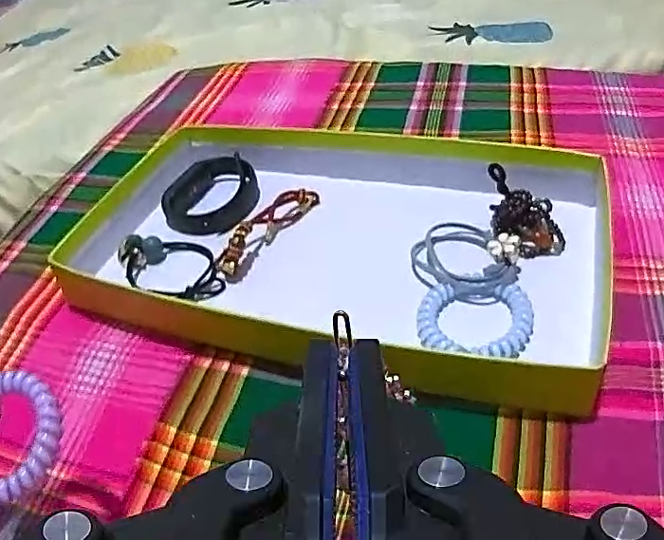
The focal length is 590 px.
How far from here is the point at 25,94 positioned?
75.0 centimetres

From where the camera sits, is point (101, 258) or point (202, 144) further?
point (202, 144)

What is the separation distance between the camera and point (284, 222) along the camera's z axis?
33.8 centimetres

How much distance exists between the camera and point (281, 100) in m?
0.467

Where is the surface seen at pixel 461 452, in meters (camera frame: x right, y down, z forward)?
(0.051, 0.073, 0.222)

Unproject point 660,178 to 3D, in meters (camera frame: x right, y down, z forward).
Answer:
(0.208, -0.053, 0.326)

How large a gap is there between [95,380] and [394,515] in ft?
0.761

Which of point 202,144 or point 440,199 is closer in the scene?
point 440,199

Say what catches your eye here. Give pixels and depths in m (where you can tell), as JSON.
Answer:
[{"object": "black band", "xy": [210, 194]}, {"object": "black tie", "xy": [167, 260]}, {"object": "red-gold cord", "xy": [237, 248]}, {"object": "metal chain trinket", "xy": [341, 328]}, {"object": "pale blue coil", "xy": [475, 319], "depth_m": 0.268}, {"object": "pineapple sheet", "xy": [435, 1], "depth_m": 0.840}]

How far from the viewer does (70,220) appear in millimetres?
376

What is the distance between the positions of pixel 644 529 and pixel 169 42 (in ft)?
2.968

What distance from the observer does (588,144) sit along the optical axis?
36.4cm

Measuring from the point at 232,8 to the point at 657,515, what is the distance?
0.953 m

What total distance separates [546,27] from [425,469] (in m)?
0.760

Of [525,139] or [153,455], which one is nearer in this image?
[153,455]

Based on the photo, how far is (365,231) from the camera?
0.329m

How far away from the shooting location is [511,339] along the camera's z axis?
0.249 meters

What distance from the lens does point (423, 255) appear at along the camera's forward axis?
0.306 metres
